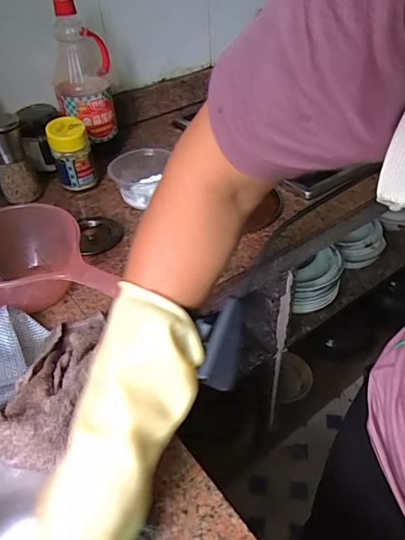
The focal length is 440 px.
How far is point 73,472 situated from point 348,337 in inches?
45.66

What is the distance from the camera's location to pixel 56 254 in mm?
644

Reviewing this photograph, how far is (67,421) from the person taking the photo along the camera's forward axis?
412mm

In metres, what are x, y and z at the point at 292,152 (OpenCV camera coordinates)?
(0.051, -0.067, 0.251)

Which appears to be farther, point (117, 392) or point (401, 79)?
point (117, 392)

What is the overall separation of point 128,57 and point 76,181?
0.501m

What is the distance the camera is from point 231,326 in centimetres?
34.1

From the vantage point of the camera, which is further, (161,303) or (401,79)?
(161,303)

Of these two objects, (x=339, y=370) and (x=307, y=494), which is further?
(x=339, y=370)

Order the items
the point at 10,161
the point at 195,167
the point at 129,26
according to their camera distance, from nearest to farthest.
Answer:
the point at 195,167
the point at 10,161
the point at 129,26

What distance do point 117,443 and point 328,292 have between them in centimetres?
76.0

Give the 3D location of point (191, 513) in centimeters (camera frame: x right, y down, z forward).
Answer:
(-1.0, 21.0, 37.7)

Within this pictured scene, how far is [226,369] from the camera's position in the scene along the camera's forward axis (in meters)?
0.335

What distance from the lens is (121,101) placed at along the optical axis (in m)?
0.956

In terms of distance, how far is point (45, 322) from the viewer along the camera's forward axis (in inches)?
21.59

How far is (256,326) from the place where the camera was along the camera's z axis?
958 mm

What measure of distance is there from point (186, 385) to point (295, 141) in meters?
0.181

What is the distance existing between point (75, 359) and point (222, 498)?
20.1 cm

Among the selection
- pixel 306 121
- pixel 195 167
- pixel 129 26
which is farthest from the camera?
pixel 129 26

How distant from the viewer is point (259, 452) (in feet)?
4.101

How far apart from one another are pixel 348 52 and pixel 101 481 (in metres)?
0.300

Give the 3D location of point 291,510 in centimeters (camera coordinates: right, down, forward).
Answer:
(22.7, 61.5, 111.1)

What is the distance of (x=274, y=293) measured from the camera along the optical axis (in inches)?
33.05
